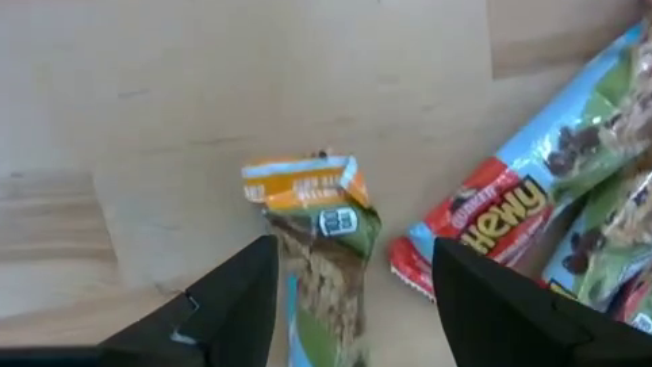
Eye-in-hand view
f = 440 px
The estimated depth of the spot at pixel (x=541, y=207) from the camera is 133 mm.
The distance between the lens and the spot at pixel (x=594, y=229) is 142 mm.
The distance from the camera to the spot at pixel (x=198, y=95) comes out to 126 mm.
Of the spot at pixel (x=259, y=73) and the spot at pixel (x=271, y=268), the one nearer the lens is the spot at pixel (x=271, y=268).
